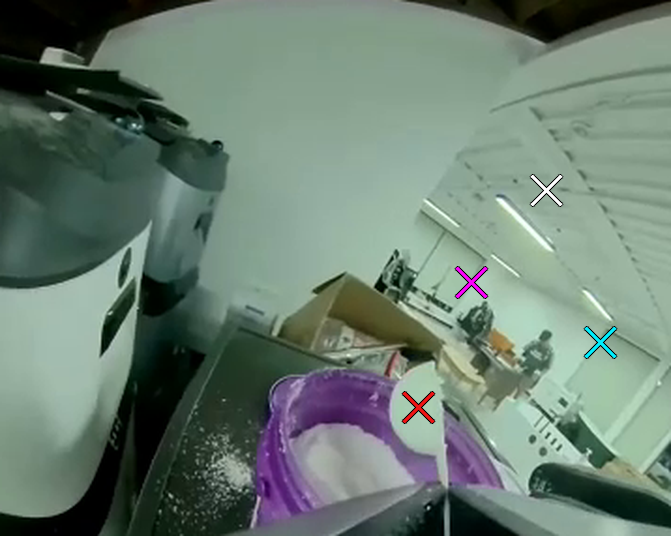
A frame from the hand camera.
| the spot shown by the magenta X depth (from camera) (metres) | 5.03 |
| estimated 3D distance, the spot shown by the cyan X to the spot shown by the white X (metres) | 3.60 |
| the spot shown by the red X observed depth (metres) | 0.12 |
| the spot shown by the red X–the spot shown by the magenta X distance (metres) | 5.52 |
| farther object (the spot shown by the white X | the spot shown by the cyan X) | spot shown by the cyan X |
